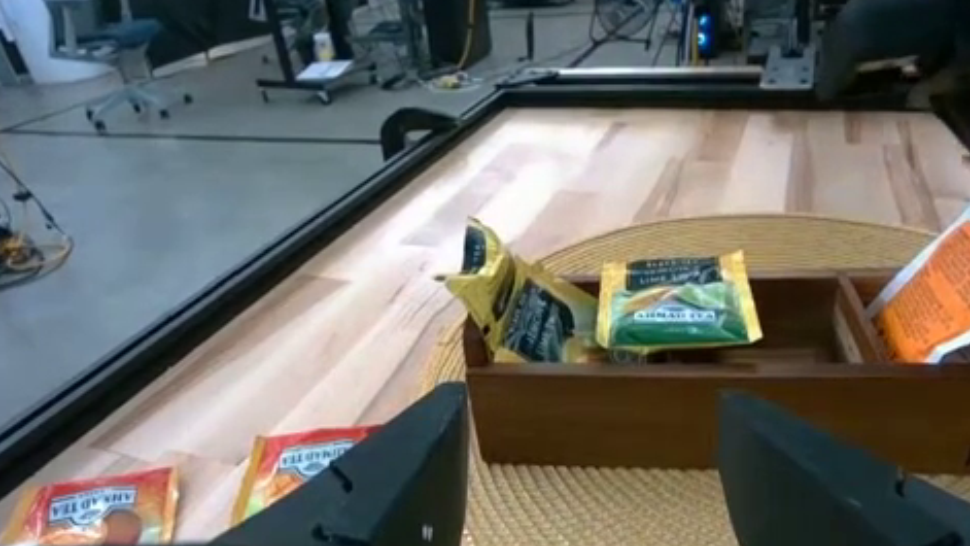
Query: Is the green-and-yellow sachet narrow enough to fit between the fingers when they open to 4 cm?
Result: No
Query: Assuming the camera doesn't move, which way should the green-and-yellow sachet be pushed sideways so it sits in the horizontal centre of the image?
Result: Left
